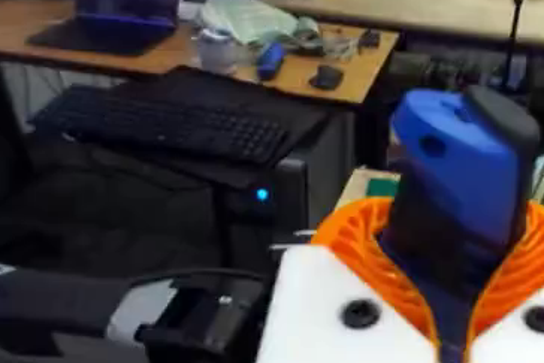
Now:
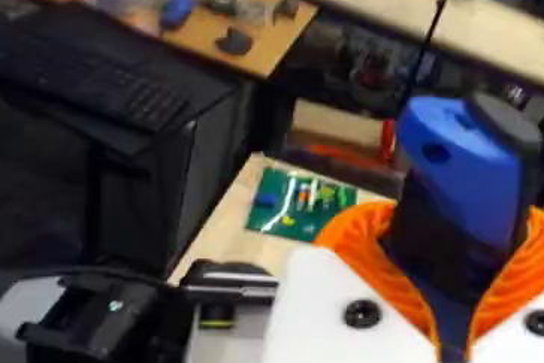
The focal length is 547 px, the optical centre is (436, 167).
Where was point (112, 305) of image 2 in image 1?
[222, 300]
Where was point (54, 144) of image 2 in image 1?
[193, 211]
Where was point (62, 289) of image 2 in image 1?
[173, 291]
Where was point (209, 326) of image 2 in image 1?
hidden
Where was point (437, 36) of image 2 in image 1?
[520, 33]
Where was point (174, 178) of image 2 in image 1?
[295, 219]
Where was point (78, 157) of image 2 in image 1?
[214, 220]
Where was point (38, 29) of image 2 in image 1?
[151, 95]
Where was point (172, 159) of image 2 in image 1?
[290, 201]
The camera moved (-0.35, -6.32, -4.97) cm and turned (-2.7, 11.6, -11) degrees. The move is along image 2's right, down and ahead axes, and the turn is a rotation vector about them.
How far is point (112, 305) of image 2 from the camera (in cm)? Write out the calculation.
In image 1: (222, 300)
Lens distortion: small
With the camera's turn undone = (222, 300) rotated by (2.7, -11.6, 11) degrees = (62, 228)
Disparity in y = 228 - 305 = -77 px
Pixels from centre = 228 - 167 = 61 px
Depth = (focal length * move down - pixels from centre * move ahead) / disparity = (547 * (-6.32) - 61 * (-4.97)) / (-77) = (-3457.04 - (-303.17)) / (-77) = -3153.87 / (-77) = 41.0 cm
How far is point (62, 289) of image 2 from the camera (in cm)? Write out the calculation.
In image 1: (173, 291)
Lens distortion: small
With the camera's turn undone = (173, 291) rotated by (2.7, -11.6, 11) degrees = (3, 209)
Disparity in y = 209 - 289 = -80 px
Pixels from centre = 209 - 167 = 42 px
Depth = (focal length * move down - pixels from centre * move ahead) / disparity = (547 * (-6.32) - 42 * (-4.97)) / (-80) = (-3457.04 - (-208.74)) / (-80) = -3248.3 / (-80) = 40.6 cm
